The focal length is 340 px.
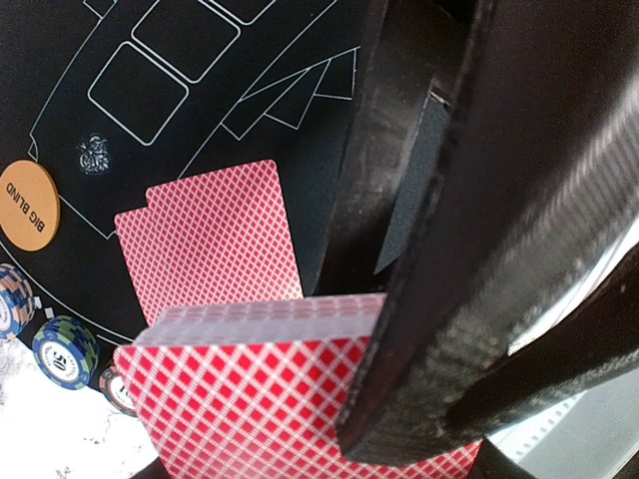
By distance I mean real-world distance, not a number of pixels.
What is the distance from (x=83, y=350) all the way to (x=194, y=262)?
0.267ft

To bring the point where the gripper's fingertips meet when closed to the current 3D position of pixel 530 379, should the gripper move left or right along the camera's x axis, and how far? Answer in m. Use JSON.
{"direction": "right", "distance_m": 0.029}

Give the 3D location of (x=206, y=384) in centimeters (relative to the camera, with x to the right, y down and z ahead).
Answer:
(-1.8, 2.0, 4.5)

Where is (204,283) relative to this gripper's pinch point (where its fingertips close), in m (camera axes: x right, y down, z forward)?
(-0.060, -0.035, 0.064)

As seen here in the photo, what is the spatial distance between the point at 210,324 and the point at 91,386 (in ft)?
0.631

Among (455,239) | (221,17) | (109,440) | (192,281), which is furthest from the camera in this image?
(109,440)

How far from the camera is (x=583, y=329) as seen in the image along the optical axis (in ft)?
0.128

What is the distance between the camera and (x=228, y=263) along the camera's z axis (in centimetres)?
15.5

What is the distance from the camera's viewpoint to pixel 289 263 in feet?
0.523

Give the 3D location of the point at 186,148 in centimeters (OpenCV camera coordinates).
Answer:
(-6.3, -4.4, 13.9)

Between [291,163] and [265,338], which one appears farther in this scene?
[291,163]

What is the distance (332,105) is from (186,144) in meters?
0.068

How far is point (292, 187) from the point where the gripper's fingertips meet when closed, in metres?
0.100

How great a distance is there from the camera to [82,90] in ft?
0.398

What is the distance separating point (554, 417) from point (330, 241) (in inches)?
12.76

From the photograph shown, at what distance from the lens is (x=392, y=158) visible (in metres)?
0.064

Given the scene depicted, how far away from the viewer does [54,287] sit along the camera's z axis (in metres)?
0.146

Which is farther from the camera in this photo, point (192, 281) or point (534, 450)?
point (534, 450)

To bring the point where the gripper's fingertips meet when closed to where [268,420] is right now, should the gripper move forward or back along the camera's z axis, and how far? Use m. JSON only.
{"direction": "back", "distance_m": 0.045}

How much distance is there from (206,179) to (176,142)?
22 mm

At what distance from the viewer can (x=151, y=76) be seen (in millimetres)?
126

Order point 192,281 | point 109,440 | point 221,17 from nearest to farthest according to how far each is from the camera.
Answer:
point 221,17
point 192,281
point 109,440

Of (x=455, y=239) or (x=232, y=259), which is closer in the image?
(x=455, y=239)

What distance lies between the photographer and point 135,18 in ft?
0.380

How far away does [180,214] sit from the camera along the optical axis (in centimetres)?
14.6

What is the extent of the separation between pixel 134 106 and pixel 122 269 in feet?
0.264

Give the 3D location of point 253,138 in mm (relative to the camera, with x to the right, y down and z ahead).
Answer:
(-32, -48, 142)
